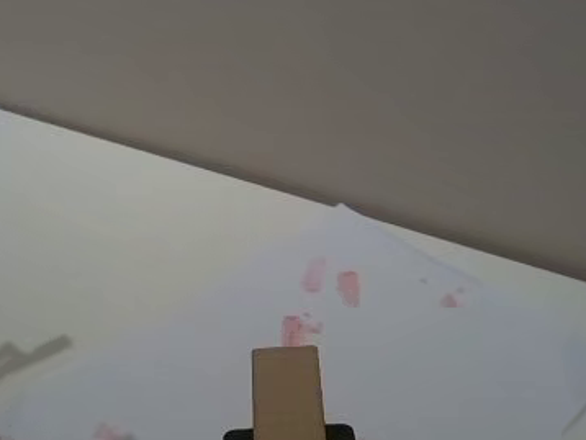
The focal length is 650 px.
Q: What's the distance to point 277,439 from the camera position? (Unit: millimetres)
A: 153 millimetres
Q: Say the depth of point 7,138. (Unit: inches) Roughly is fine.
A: 22 inches
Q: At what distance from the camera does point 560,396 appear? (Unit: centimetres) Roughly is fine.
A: 34 centimetres
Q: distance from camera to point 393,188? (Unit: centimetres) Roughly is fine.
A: 45 centimetres
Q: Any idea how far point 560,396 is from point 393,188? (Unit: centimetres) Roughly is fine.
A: 18 centimetres
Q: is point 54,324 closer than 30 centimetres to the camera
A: nope
